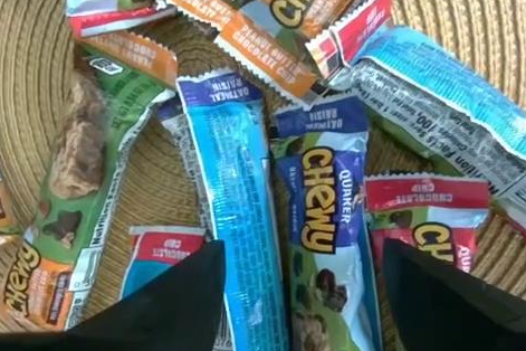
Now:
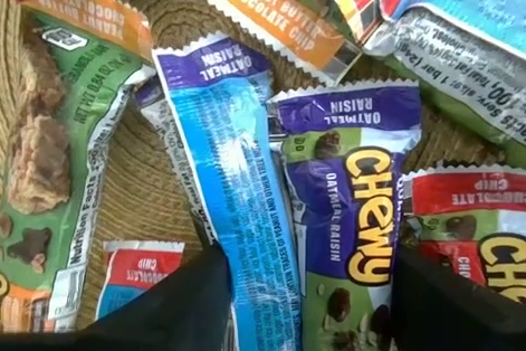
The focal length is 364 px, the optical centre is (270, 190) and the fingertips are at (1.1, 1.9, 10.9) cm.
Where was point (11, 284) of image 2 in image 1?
[42, 258]
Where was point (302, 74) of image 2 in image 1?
[285, 101]
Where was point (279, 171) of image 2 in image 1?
[265, 170]
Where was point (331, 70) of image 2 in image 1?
[307, 99]
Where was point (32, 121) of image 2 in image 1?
[77, 126]
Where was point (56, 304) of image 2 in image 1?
[76, 279]
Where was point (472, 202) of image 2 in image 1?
[410, 201]
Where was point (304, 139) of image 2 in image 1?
[284, 142]
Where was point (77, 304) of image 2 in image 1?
[92, 281]
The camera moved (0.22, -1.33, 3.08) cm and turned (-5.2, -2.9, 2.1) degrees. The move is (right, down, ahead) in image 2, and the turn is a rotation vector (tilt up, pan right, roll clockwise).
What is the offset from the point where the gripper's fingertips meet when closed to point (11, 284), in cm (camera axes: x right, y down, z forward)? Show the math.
Same point in image 1: (42, 258)
Lens distortion: small
With the camera's turn undone = (42, 258) rotated by (5.2, 2.9, -2.1) degrees = (72, 230)
Shift in x = 72 - 11 = 61 px
Pixels from centre = 72 - 270 = -198 px
Depth = (focal length × move right - pixels from centre × move ahead) / shift = (364 × 0.22 - (-198) × 3.08) / 61 = (80.08 - (-609.84)) / 61 = 689.92 / 61 = 11.3 cm
Right of the camera ≈ -8.2 cm
Down from the camera ≈ 3.0 cm
Offset = (right, down, depth) - fingertips = (-8.2, 3.0, 11.3) - (1.1, 1.9, 10.9) = (-9.3, 1.1, 0.4) cm
If I closed now, would that point be between the fingertips? no
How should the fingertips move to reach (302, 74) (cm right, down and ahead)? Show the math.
Same point in image 1: (285, 101)
Lens distortion: small
With the camera's turn undone = (285, 101) rotated by (5.2, 2.9, -2.1) degrees = (300, 64)
Shift in y = 64 - 74 = -10 px
Pixels from centre = 64 - 190 = -126 px
Depth = (focal length × move down - pixels from centre × move ahead) / shift = (364 × (-1.33) - (-126) × 3.08) / (-10) = (-484.12 - (-388.08)) / (-10) = -96.04 / (-10) = 9.6 cm
Right of the camera = (x - centre x) × depth / focal length = (302 - 270) × 9.6 / 364 = 0.8 cm
Down from the camera = (y - centre y) × depth / focal length = (74 - 190) × 9.6 / 364 = -3.1 cm
Offset = (right, down, depth) - fingertips = (0.8, -3.1, 9.6) - (1.1, 1.9, 10.9) = (-0.3, -5.0, -1.3) cm
If I closed now, would that point be between the fingertips? no
